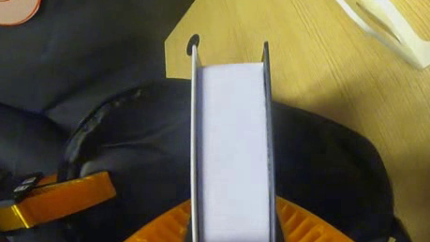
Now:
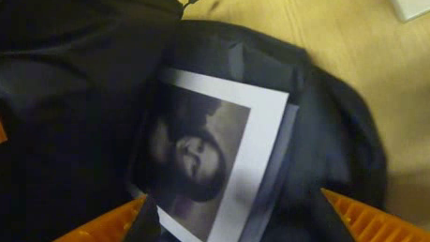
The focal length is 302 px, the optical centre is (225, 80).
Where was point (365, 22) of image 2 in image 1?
[394, 75]
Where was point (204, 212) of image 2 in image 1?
hidden
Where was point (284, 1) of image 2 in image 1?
[329, 63]
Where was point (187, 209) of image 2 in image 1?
hidden
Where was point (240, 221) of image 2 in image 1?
hidden
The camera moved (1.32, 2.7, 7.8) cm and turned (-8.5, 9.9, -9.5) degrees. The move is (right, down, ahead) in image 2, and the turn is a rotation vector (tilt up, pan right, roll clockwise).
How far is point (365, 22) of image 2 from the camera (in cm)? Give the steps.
Same point in image 1: (394, 75)
Lens distortion: too large to triangulate
Depth by eye ~ 21.2 cm
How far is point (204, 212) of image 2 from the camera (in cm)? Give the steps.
Same point in image 1: hidden, so can't triangulate
Depth by eye ~ 22.1 cm
